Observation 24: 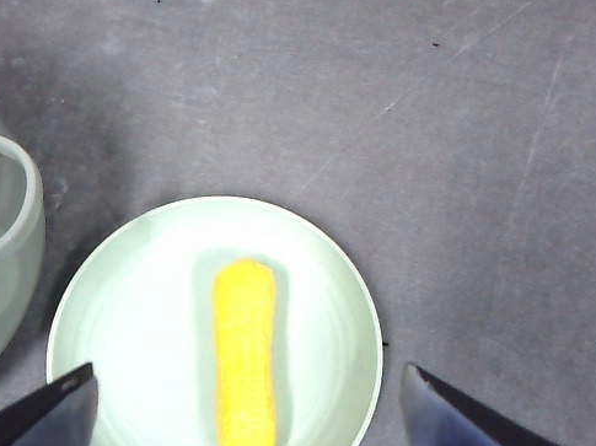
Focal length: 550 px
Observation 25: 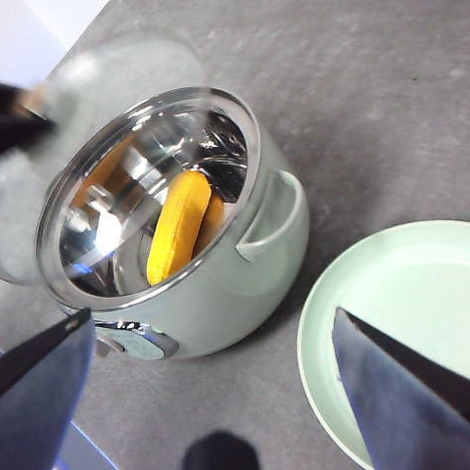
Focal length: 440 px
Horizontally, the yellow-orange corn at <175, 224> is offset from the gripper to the left.
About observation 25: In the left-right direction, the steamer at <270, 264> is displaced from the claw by five centimetres to the right.
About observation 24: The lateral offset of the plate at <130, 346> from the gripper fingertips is eight centimetres to the left.
